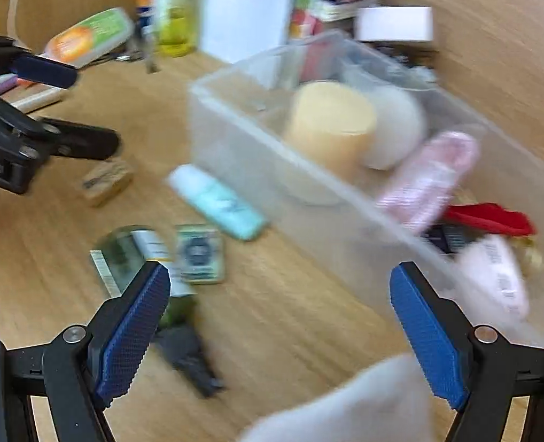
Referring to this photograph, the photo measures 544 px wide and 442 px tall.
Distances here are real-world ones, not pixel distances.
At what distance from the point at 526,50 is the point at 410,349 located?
303 millimetres

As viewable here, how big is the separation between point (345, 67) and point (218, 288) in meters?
0.223

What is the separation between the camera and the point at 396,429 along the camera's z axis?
116mm

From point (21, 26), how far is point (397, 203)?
1.370 feet

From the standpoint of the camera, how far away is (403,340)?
7.36 inches

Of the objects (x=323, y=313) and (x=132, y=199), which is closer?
(x=323, y=313)

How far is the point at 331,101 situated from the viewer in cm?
19.7

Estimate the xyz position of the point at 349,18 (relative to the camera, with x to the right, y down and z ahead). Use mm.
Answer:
(75, -193, 268)

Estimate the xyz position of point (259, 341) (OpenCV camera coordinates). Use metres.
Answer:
(-0.007, 0.069, 0.178)

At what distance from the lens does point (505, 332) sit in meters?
0.125

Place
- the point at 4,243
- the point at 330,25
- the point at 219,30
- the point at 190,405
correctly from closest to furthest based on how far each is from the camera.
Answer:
the point at 190,405, the point at 4,243, the point at 330,25, the point at 219,30

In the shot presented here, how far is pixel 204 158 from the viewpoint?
0.223 meters

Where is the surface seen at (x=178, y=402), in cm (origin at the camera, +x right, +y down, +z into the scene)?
(-4.9, 9.7, 15.1)

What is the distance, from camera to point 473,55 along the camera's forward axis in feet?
0.882

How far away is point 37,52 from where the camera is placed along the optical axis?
28.2 centimetres

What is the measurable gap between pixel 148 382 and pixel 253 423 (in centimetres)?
5.9

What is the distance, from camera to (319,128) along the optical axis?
0.604ft

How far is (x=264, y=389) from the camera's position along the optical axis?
0.533ft

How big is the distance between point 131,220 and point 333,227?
13.3 cm

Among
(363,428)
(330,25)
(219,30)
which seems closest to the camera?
(363,428)

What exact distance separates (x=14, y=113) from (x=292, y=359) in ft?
0.619

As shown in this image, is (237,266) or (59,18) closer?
(237,266)
